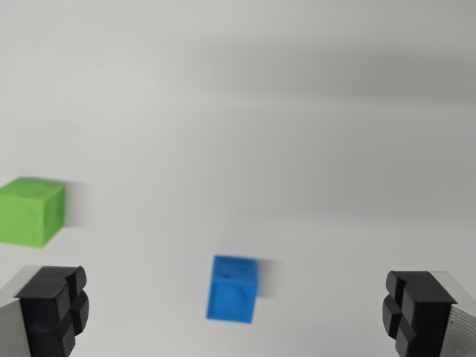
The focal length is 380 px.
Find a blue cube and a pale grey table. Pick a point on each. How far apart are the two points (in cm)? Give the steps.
Blue cube: pixel (233, 289), depth ≈ 42.3 cm
Pale grey table: pixel (297, 134), depth ≈ 42.6 cm
Gap in the image plane ≈ 18.9 cm
Depth gap = 42.6 - 42.3 = 0.3 cm
Total distance = √(gap in the image plane² + depth gap²) = √(18.9² + 0.3²) = 18.9 cm
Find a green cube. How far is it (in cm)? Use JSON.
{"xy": [31, 211], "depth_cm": 39.0}
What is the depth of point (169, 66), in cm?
40.1
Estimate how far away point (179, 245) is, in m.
0.462
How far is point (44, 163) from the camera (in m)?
0.429
